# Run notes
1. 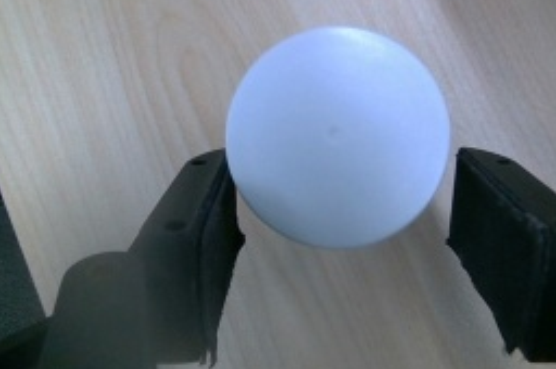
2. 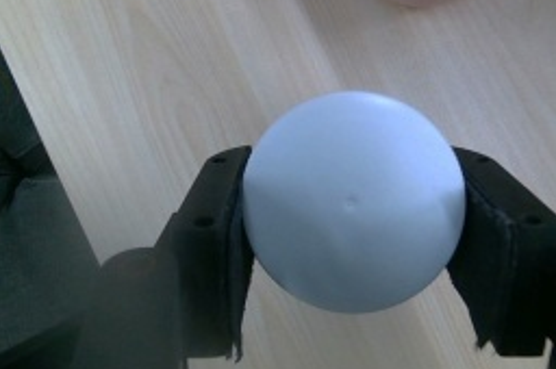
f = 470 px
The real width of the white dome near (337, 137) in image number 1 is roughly 4.0 centimetres.
